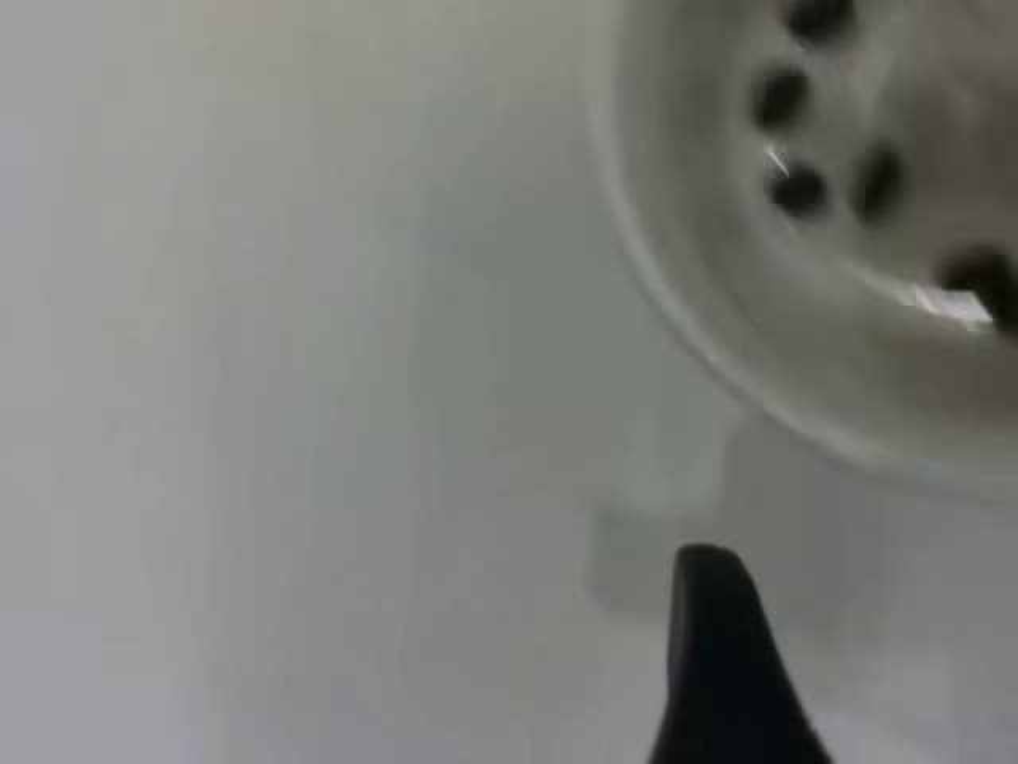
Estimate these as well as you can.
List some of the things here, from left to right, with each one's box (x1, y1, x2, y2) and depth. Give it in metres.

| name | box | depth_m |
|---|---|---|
| white bowl | [590, 0, 1018, 495] | 0.154 |
| small black object | [752, 65, 810, 131] | 0.152 |
| small black object | [770, 162, 827, 216] | 0.153 |
| small black object | [851, 145, 905, 223] | 0.149 |

